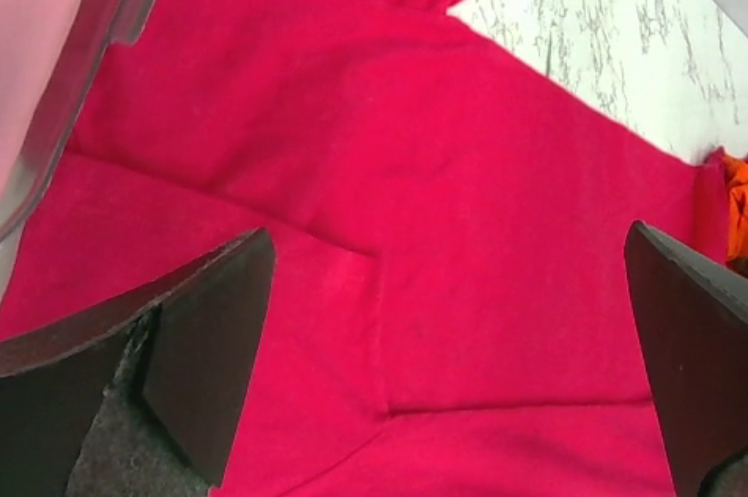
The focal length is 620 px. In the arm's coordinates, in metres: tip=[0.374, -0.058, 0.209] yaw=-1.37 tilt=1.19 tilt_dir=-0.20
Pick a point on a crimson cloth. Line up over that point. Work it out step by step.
Crimson cloth: pixel (449, 390)
Where the gripper would land: (165, 251)
Offset right in the picture: about 0.191 m
Offset up in the picture: about -0.092 m
Picture right, in the arm's axes = (cos(yaw), sin(yaw)) = (cos(-1.37), sin(-1.37)) = (0.199, -0.980)
Picture up, in the arm's axes = (-sin(yaw), cos(yaw)) = (0.980, 0.199)
Move = offset right * picture right + offset up * picture up = 0.191 * (0.199, -0.980) + (-0.092) * (0.980, 0.199) = (-0.052, -0.205) m
New position = tip + move = (0.374, -0.058) + (-0.052, -0.205) = (0.322, -0.263) m
Distance to move = sqrt((-0.052)^2 + (-0.205)^2) = 0.211 m
Lined up before the move (within 0.02 m)? 0.211 >= 0.02, so no
